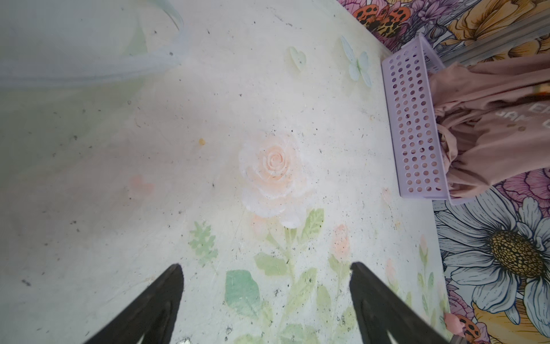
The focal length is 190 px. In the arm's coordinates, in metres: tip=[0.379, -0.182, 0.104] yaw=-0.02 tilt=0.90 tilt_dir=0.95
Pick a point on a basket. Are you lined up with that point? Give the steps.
Basket: pixel (415, 138)
Spot straight below the gripper: (204, 251)
Offset right in the picture ≈ 0.409 m
Offset up in the picture ≈ 0.169 m
Picture right, in the arm's axes = (cos(yaw), sin(yaw)) = (cos(-0.02), sin(-0.02)) = (1.000, -0.020)
Picture up, in the arm's axes = (-sin(yaw), cos(yaw)) = (0.020, 1.000)
Move = offset right * picture right + offset up * picture up = 0.409 * (1.000, -0.020) + 0.169 * (0.020, 1.000) = (0.412, 0.161) m
Target = tip + move = (0.379, -0.182) + (0.412, 0.161) = (0.791, -0.021) m
Distance to move = sqrt(0.412^2 + 0.161^2) = 0.442 m
Lined up (within 0.02 m)? 0.442 >= 0.02, so no
